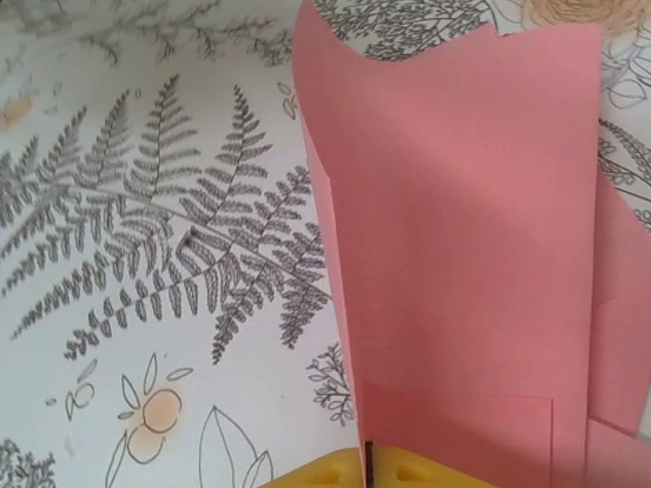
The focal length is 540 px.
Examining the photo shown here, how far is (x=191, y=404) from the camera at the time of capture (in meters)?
0.128

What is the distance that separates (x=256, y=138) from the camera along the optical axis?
0.169 m

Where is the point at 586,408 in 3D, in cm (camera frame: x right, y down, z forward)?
(4.9, 3.1, 9.6)

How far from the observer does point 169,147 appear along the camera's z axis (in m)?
0.180

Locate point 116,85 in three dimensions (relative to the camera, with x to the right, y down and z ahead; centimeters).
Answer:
(-7.8, -6.0, 21.0)

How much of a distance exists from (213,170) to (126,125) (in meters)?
0.048

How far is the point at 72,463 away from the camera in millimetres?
130

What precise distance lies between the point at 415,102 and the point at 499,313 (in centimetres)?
6.0

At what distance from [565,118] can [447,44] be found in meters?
0.045

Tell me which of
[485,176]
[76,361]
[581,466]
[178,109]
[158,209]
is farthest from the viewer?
[178,109]

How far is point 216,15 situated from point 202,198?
90 millimetres

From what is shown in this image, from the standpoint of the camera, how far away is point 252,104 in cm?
17.9

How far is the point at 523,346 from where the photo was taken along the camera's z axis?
10.2 cm

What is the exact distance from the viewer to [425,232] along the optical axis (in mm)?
119

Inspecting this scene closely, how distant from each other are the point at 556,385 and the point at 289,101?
0.118 metres

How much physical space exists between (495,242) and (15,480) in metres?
0.128

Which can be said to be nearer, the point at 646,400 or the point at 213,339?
the point at 646,400

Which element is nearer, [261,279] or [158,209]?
[261,279]

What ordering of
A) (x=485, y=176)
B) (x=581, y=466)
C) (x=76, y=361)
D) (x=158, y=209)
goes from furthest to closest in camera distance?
(x=158, y=209), (x=76, y=361), (x=485, y=176), (x=581, y=466)

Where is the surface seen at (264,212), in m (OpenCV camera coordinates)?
(-0.017, -0.009, 0.152)

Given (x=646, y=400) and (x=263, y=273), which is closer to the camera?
(x=646, y=400)

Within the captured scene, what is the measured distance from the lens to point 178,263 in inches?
6.01

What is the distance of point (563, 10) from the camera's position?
15.6 cm
